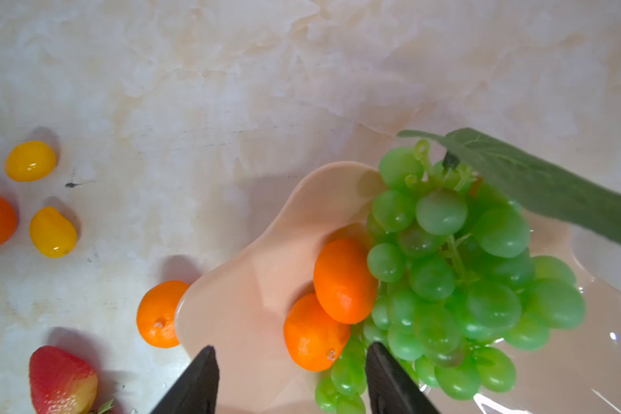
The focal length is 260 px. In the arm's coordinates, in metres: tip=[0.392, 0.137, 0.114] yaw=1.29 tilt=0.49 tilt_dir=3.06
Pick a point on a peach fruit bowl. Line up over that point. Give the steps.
Peach fruit bowl: at (248, 294)
Spot straight below the gripper: (307, 299)
Offset right in the image ≈ -0.035 m
Offset up in the image ≈ 0.005 m
Image right, in the arm's axes = (cos(yaw), sin(yaw)) = (cos(1.29), sin(1.29)) = (0.277, 0.961)
Image up, in the arm's axes = (-sin(yaw), cos(yaw)) = (-0.961, 0.277)
Move = offset right × image right + offset up × image up = -0.035 × (0.277, 0.961) + 0.005 × (-0.961, 0.277) = (-0.015, -0.032) m
Goal = tip + move = (0.392, 0.137) + (-0.015, -0.032) = (0.377, 0.105) m
Length of the move = √((-0.015)² + (-0.032)²) = 0.035 m
Already lined up (within 0.02 m)? 0.035 ≥ 0.02, so no
